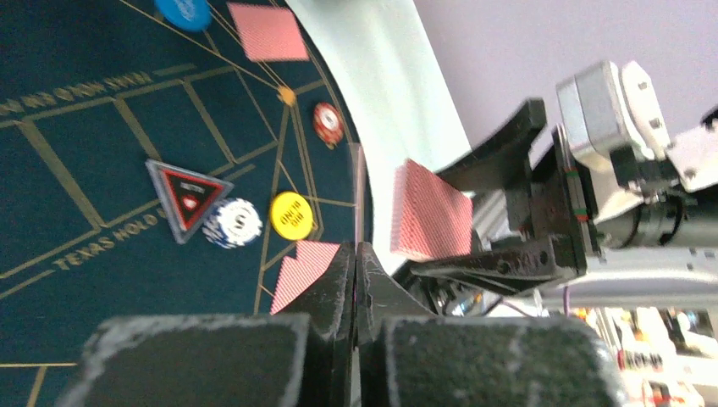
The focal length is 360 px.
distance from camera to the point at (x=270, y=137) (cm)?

roughly 39.4 cm

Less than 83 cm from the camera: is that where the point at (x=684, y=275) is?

yes

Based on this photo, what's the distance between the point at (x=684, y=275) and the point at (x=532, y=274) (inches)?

roughly 14.1 in

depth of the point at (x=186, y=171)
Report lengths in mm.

roughly 313 mm

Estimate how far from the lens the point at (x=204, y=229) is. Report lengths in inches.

roughly 12.5 in

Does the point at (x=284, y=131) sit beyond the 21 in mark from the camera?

no

